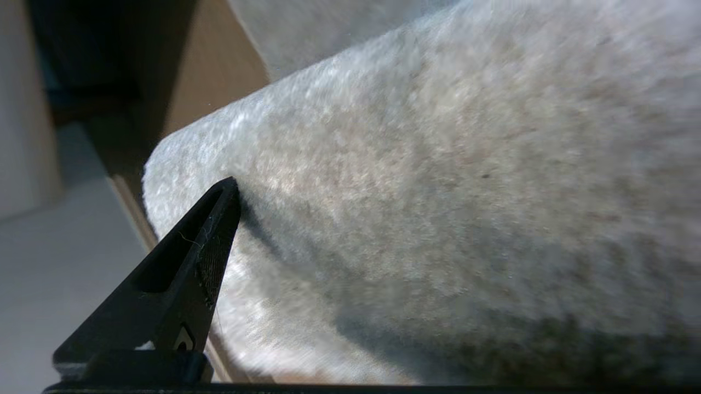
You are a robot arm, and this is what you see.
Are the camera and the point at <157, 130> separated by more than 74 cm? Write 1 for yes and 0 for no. 0
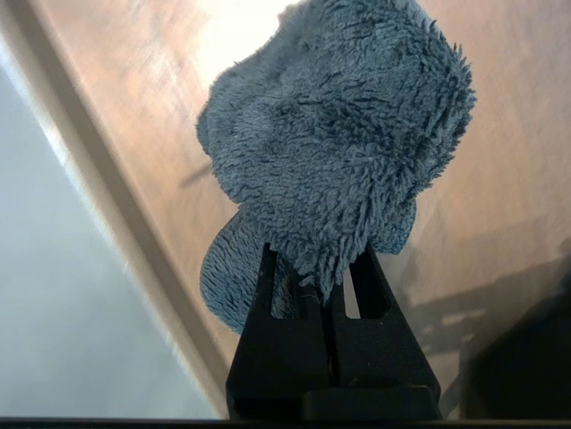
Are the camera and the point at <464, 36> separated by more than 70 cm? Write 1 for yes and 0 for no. 0
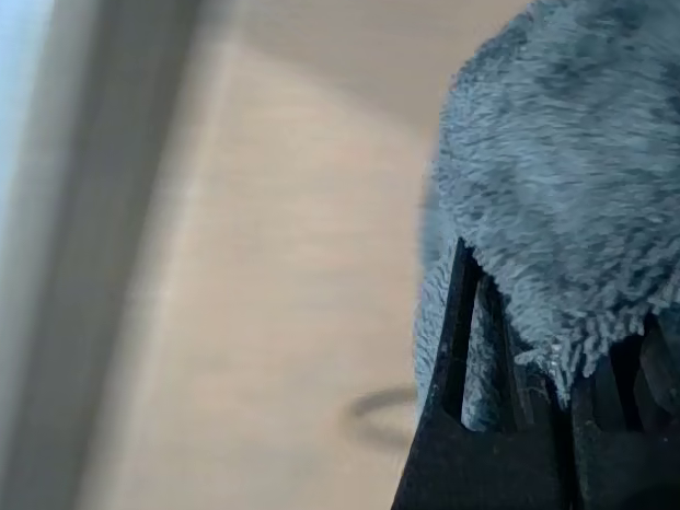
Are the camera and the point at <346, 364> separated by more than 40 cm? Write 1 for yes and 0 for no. 0
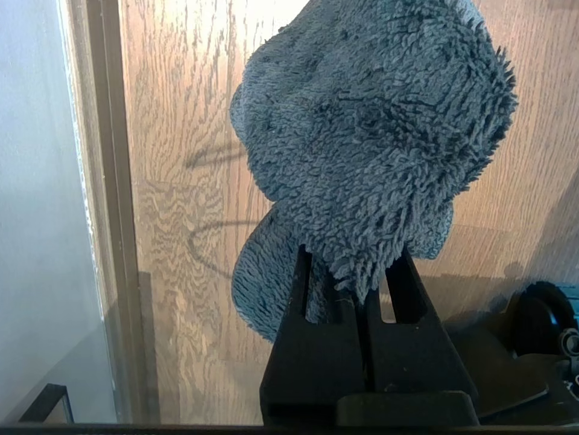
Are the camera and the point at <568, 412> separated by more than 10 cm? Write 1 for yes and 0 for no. 1
